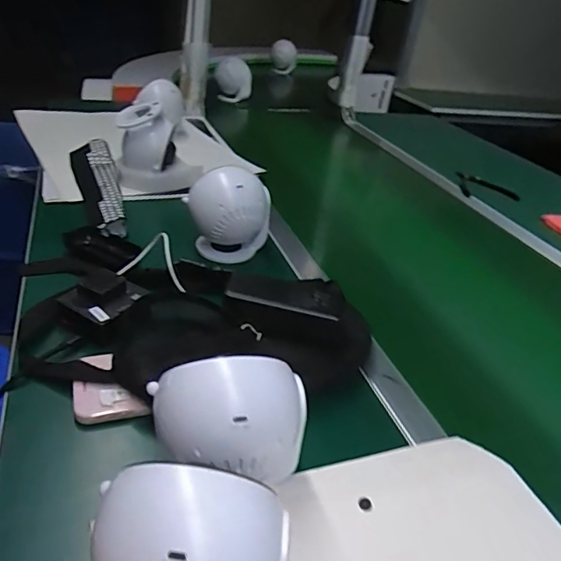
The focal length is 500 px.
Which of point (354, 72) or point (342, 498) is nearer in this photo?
point (342, 498)

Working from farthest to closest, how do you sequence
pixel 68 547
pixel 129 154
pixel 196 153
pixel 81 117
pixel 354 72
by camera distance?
1. pixel 354 72
2. pixel 81 117
3. pixel 196 153
4. pixel 129 154
5. pixel 68 547

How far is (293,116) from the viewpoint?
1522 mm

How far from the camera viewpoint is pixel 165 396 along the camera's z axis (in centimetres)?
34.5

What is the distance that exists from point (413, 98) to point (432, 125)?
0.598 metres

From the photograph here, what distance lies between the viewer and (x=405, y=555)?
0.382 meters

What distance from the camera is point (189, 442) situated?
1.074 ft

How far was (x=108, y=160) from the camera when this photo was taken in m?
0.875

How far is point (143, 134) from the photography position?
823mm

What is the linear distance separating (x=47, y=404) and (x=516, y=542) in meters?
0.400

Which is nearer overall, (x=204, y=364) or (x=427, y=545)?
(x=204, y=364)

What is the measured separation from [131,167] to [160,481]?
2.232 ft

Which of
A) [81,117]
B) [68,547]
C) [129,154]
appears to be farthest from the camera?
[81,117]

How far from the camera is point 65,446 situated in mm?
417

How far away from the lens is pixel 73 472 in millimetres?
396

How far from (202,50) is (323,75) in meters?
1.351

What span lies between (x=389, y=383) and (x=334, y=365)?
2.64 inches

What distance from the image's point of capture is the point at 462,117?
6.662 feet

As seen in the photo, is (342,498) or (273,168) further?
(273,168)

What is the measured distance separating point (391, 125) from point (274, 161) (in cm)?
37.1

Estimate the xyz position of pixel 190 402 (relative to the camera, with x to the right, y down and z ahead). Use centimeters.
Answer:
(-6.0, 8.1, 33.6)

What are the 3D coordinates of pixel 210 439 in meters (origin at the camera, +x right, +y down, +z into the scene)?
(-0.045, 0.103, 0.327)

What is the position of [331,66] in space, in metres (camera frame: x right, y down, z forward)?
(0.240, -1.014, 2.380)
